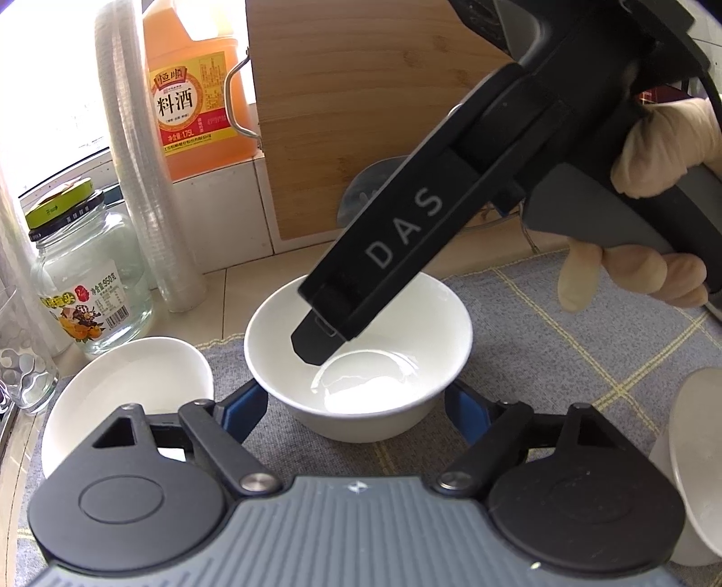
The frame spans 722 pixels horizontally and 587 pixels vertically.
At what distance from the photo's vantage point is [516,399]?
0.176 metres

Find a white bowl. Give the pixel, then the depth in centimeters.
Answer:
(361,398), 17.6 centimeters

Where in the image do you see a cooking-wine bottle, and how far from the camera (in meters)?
(194, 90), 0.247 meters

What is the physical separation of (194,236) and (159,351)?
0.190 m

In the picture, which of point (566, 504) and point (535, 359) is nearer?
point (566, 504)

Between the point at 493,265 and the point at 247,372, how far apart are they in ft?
0.758

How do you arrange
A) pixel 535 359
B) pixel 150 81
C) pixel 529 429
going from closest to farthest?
1. pixel 529 429
2. pixel 535 359
3. pixel 150 81

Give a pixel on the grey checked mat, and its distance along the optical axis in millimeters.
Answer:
(563, 339), 207 millimeters

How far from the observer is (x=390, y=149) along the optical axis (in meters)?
0.253

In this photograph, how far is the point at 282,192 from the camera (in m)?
0.244

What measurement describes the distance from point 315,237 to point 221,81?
0.196 m

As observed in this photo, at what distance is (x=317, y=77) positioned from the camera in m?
0.229

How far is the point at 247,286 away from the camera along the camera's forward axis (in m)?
0.310

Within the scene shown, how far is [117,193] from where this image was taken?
0.265m

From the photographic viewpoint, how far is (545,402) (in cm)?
16.9

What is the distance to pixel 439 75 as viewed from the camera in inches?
9.81

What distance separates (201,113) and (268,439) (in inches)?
11.45

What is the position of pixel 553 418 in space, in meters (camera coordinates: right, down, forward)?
(0.064, 0.037, 0.091)

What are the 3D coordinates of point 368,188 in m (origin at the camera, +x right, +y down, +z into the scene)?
(0.009, -0.088, 0.251)

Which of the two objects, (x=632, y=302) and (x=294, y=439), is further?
(x=632, y=302)
